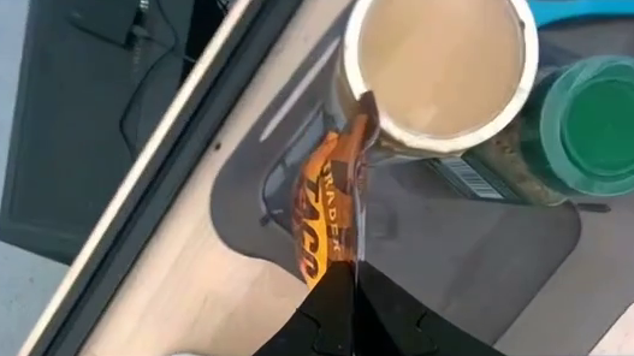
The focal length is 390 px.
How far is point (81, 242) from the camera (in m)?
0.57
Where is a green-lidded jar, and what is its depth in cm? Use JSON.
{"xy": [608, 122], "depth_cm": 11.8}
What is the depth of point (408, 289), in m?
0.23
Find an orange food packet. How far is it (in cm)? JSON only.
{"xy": [325, 214], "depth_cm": 12.8}
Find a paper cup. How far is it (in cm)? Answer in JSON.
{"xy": [437, 59], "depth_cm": 11.2}
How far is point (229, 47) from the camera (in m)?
0.21
